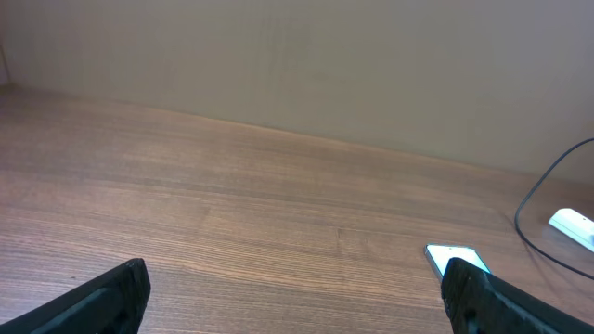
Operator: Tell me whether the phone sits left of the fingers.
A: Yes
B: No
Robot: B
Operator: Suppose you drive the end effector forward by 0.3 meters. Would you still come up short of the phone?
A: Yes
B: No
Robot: B
